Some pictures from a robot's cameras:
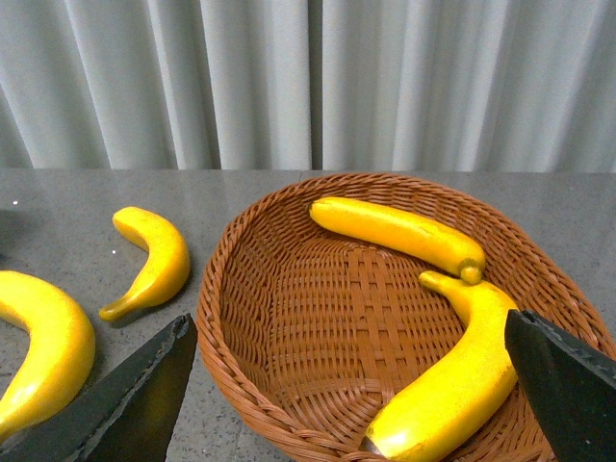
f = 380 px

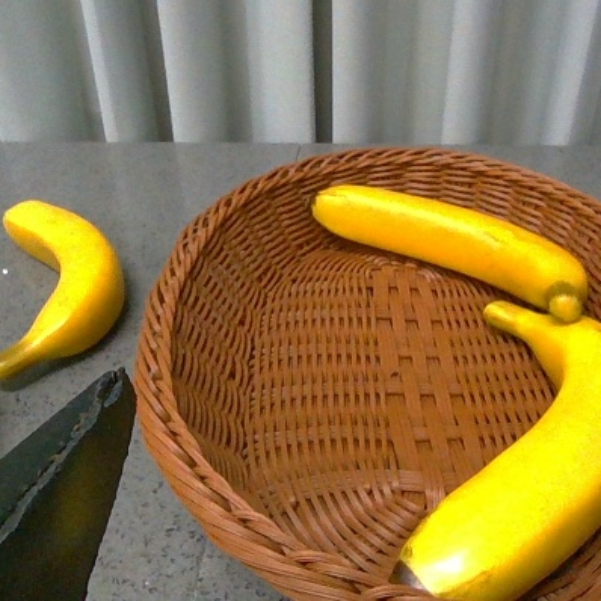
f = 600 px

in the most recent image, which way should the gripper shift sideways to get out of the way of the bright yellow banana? right
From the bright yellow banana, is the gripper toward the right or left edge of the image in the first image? right
